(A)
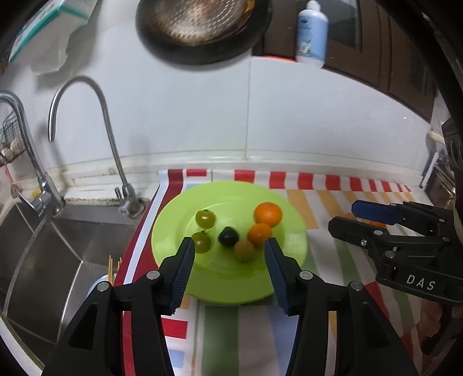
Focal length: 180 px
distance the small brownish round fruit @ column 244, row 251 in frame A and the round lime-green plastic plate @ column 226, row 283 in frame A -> About 4.6 cm, straight-line.
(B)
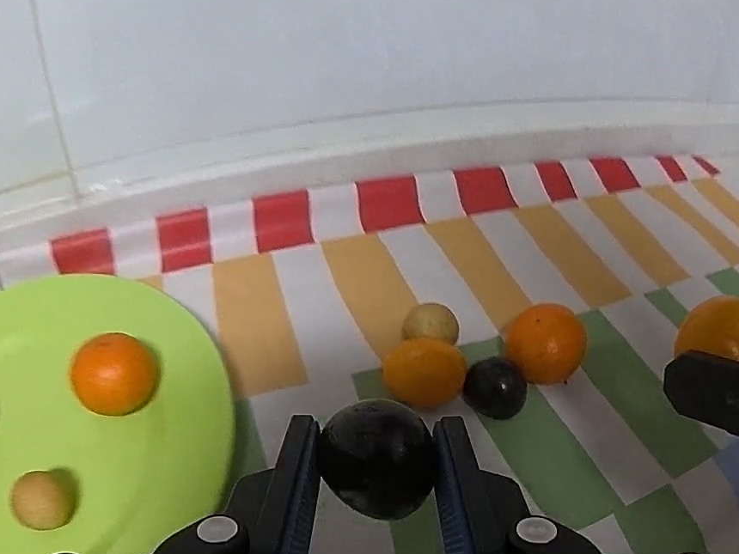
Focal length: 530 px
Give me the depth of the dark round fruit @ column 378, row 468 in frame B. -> Its depth is about 10.3 cm.
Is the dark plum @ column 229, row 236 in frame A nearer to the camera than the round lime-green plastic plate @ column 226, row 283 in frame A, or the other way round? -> The round lime-green plastic plate is closest.
